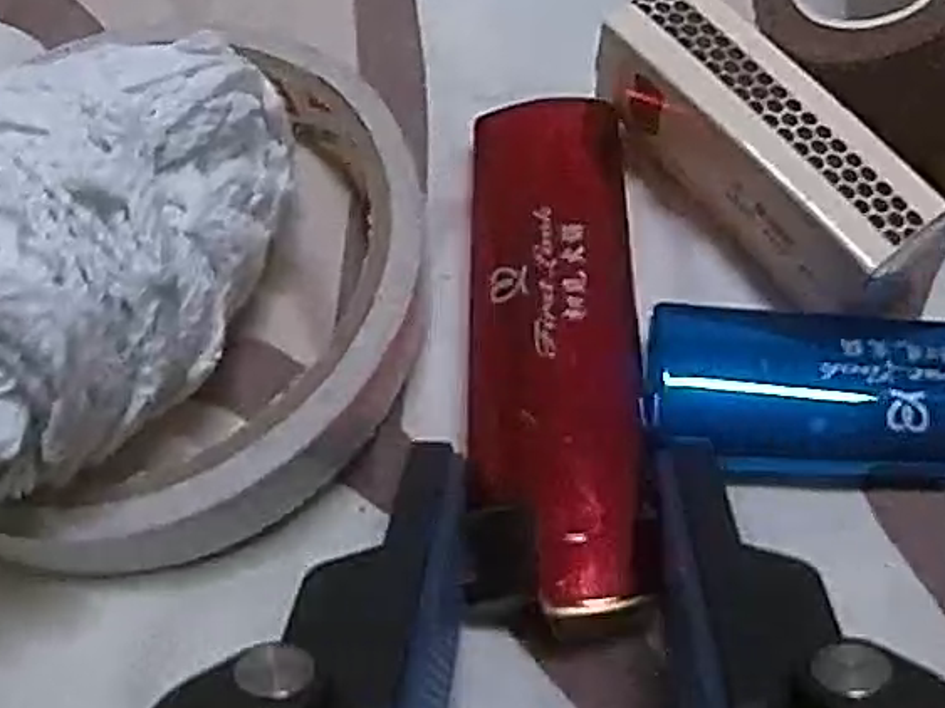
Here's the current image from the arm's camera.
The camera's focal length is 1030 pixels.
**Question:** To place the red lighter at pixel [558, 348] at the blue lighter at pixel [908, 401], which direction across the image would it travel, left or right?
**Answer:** right

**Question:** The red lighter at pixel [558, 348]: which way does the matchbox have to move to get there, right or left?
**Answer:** left

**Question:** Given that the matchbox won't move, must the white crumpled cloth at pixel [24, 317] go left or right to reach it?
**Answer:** right

